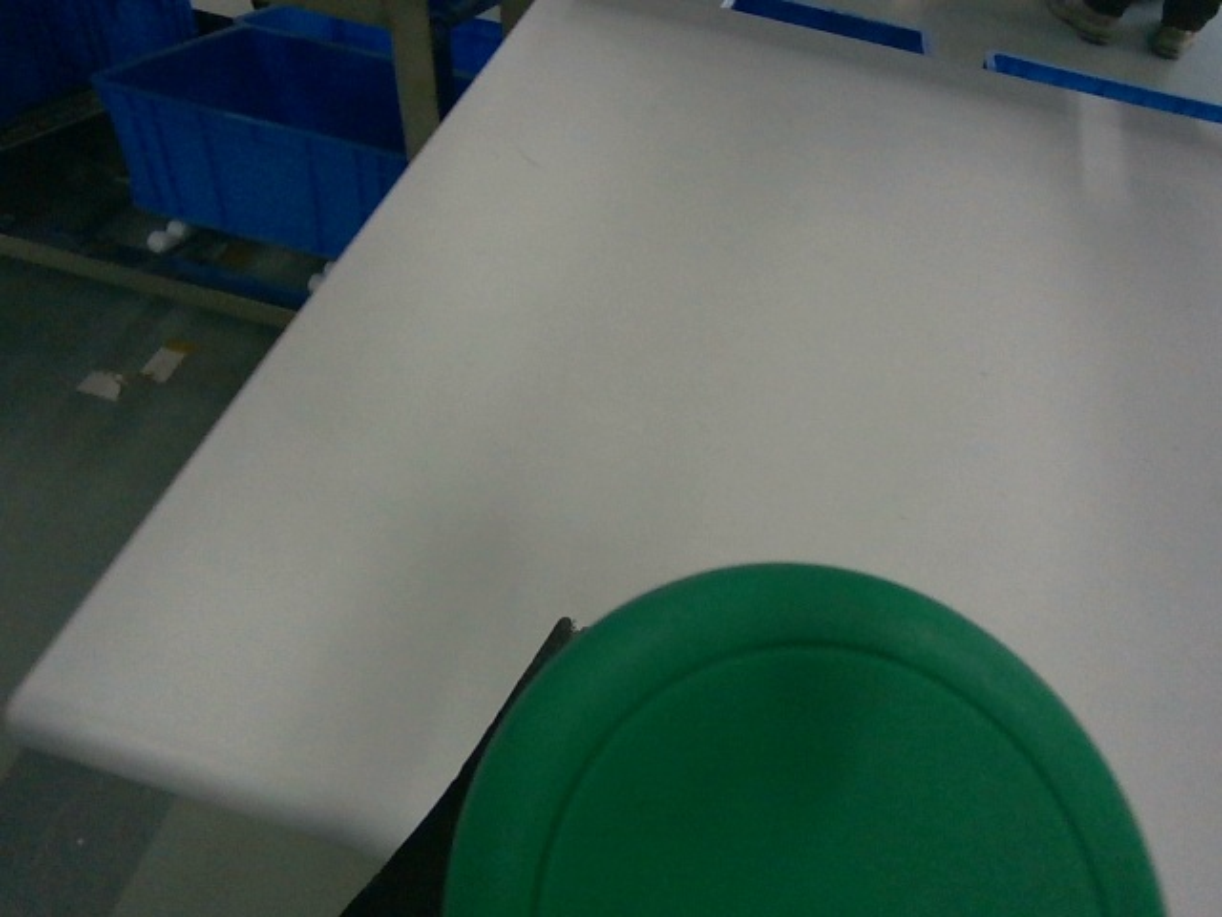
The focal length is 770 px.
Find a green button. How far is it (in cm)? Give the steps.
Position in the image: (802, 767)
Edge pixels: (487, 740), (1091, 740)
Apparent span = 1091 − 487 = 604 px
Real span ≈ 6.0 cm
Distance = focal length × real span / apparent span = 770 × 6.0 / 604 = 7.6 cm
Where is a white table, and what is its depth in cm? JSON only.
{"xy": [631, 325], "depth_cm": 30.8}
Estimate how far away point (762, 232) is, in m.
0.354
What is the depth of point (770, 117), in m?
0.418
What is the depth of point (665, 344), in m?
0.303
